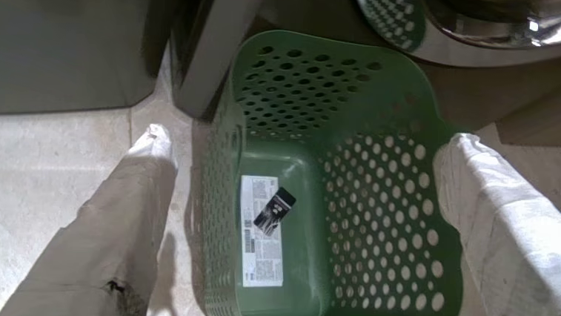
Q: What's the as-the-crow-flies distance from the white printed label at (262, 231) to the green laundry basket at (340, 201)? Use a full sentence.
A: The distance separating the white printed label at (262, 231) and the green laundry basket at (340, 201) is roughly 14.0 centimetres.
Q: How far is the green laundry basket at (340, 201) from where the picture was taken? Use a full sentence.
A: The camera is separated from the green laundry basket at (340, 201) by 80.3 centimetres.
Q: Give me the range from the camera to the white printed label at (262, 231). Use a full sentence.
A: The white printed label at (262, 231) lies at roughly 81.5 centimetres from the camera.
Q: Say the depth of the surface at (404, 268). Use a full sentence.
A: The distance from the camera to the surface at (404, 268) is 65.4 centimetres.
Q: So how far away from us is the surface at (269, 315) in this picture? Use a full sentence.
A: From the viewpoint of this photo, the surface at (269, 315) is 77.7 centimetres away.
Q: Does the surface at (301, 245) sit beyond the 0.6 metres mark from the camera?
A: Yes.
